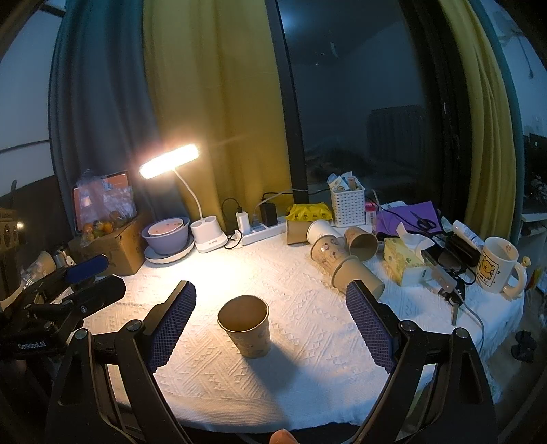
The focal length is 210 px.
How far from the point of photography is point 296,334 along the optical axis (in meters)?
0.312

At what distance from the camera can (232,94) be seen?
0.525m

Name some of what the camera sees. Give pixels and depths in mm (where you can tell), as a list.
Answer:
- mug [497,270]
- tissue pack [400,260]: 359 mm

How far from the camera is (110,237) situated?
1.523 feet

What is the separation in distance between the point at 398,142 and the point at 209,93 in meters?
0.845

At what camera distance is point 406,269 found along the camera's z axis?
332 millimetres

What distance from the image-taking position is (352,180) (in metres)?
0.602

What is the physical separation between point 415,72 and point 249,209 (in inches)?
45.34

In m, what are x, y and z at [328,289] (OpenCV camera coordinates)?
(0.117, 0.133, 0.398)

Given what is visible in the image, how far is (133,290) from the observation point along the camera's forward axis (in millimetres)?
454

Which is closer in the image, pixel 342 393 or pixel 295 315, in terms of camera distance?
pixel 342 393

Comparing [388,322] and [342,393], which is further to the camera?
[342,393]

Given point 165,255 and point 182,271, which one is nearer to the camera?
point 182,271

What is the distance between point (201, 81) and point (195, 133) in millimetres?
164

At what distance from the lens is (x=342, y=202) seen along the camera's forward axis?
604 mm

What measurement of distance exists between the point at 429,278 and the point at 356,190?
0.342 metres

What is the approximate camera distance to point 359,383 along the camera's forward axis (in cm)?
20.4

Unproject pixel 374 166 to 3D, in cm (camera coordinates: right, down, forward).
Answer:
(44.9, -25.0, 81.2)
